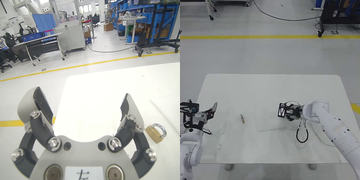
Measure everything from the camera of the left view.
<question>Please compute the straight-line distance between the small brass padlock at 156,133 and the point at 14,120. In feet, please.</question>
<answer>Around 5.8 ft.</answer>
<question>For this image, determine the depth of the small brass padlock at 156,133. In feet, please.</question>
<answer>Around 0.7 ft.</answer>
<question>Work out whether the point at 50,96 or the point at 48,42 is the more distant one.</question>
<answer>The point at 48,42.</answer>
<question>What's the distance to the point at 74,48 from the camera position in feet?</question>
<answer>Around 10.4 ft.</answer>
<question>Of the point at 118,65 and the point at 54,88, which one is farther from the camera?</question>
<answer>The point at 118,65.</answer>
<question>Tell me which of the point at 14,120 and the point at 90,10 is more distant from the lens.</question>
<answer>The point at 90,10.</answer>
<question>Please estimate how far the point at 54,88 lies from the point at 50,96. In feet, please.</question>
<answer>Around 0.7 ft.</answer>
